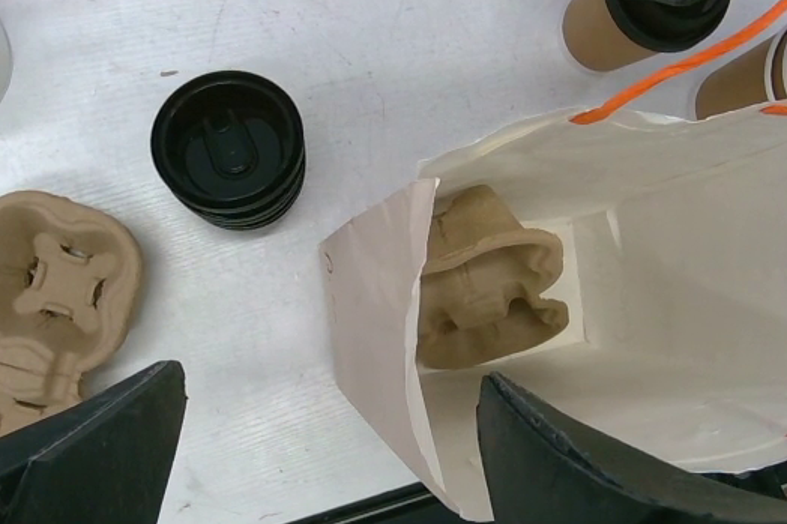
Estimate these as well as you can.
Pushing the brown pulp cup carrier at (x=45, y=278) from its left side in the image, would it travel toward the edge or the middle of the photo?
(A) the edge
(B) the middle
(B)
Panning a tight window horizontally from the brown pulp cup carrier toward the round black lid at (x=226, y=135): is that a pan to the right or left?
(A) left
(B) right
(B)
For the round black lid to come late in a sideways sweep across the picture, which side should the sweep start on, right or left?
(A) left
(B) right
(B)
